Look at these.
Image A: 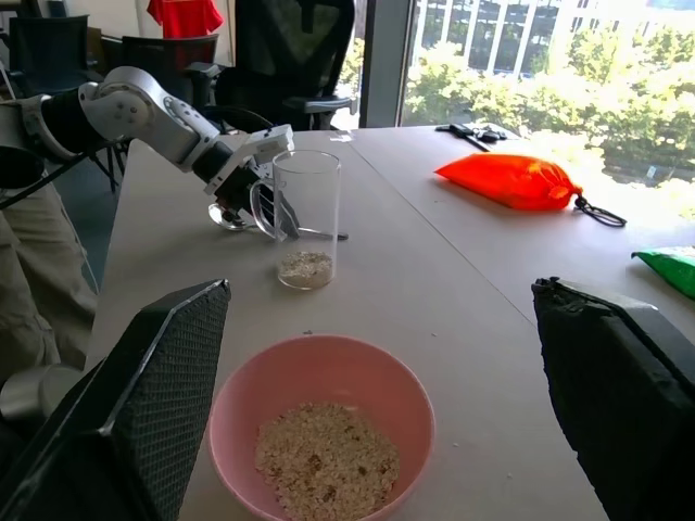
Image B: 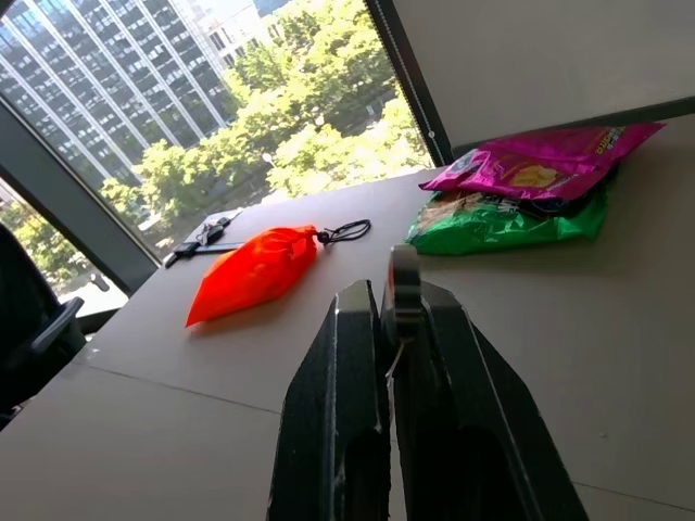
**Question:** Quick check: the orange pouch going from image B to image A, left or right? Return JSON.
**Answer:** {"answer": "right"}

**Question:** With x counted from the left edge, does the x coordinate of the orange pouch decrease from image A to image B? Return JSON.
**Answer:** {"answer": "yes"}

